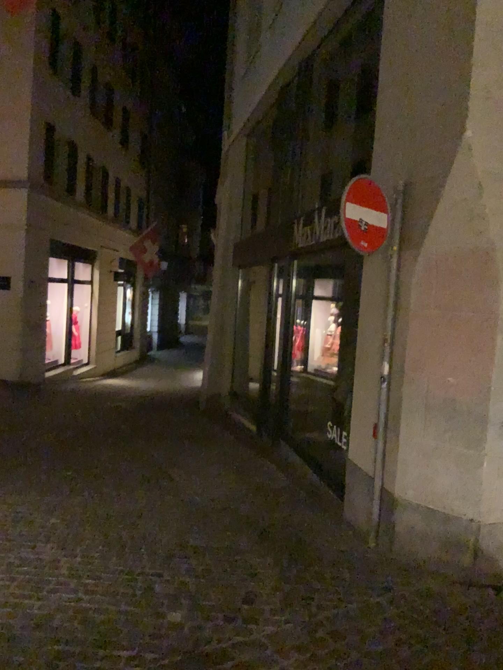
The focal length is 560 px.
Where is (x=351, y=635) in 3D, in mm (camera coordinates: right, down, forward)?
(518, 1591, 2885)

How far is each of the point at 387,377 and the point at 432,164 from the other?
1.52 m

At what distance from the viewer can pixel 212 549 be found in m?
3.86

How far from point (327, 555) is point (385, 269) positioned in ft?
7.05

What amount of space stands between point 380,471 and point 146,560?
5.92 ft

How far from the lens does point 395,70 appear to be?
4371 mm

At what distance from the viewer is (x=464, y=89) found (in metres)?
3.44

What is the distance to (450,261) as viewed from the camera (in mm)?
3678

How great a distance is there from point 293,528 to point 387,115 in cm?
334

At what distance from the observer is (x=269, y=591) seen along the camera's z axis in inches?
129

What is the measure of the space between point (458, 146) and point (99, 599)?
3390 mm

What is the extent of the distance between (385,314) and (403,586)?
1891mm

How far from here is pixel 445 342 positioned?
12.3 ft

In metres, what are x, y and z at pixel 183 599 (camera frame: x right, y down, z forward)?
(-0.37, 1.51, 3.10)

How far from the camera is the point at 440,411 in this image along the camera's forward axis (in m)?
3.77

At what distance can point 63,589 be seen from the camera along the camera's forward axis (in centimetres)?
315

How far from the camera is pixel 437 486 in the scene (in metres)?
3.77

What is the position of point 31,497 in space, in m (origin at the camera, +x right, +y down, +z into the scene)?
(-1.81, 1.40, 4.62)
